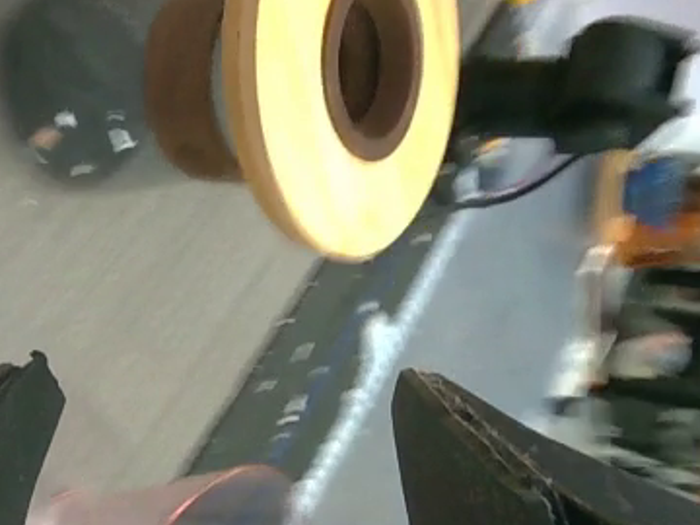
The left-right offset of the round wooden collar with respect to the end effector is 3.2 cm right.
